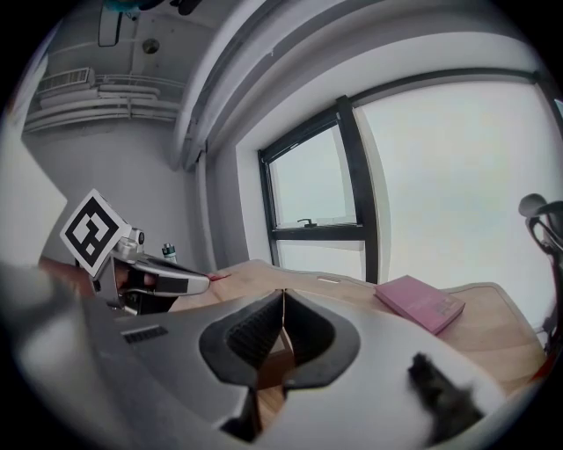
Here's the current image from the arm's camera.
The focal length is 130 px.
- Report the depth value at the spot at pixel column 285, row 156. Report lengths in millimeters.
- The depth is 1169 mm.
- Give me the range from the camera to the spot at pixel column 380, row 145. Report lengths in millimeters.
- 642 mm.
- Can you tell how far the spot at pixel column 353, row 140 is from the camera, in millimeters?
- About 666 mm from the camera.
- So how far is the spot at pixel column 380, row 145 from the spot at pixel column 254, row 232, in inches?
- Approximately 46.7 in.
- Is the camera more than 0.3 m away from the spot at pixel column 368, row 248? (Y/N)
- Y
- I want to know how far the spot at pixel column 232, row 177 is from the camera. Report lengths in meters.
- It's about 1.211 m away.
